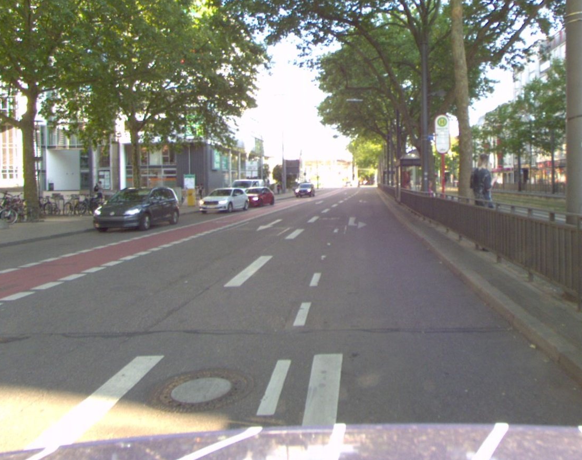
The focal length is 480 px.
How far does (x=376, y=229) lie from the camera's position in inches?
640

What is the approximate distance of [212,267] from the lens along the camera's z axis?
1011 centimetres

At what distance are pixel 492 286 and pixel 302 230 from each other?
1065cm

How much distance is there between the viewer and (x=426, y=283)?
24.8ft

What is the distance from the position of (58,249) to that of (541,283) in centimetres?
1276

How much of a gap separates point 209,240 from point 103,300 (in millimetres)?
7474

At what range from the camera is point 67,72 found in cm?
1950

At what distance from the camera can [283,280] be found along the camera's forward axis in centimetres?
838

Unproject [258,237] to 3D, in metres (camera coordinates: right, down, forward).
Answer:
(-0.95, 0.20, 15.27)

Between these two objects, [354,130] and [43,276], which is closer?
[43,276]

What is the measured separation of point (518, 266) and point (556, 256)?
54.9 inches

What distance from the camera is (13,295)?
27.4 feet

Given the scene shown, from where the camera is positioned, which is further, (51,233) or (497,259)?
(51,233)

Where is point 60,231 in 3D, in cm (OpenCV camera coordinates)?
(-831, -4, 1860)

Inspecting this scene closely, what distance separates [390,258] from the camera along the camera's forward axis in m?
10.2

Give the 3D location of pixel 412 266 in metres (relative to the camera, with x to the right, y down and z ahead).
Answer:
(2.37, 0.69, 9.11)

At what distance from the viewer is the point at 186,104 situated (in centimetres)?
3379

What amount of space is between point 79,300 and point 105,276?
201cm

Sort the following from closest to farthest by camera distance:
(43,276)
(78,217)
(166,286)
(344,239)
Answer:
(166,286), (43,276), (344,239), (78,217)

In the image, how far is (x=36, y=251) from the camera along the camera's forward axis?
14092 mm

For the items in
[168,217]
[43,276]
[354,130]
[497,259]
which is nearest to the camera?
[497,259]

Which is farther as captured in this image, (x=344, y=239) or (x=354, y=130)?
(x=354, y=130)

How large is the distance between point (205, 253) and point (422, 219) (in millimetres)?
8738
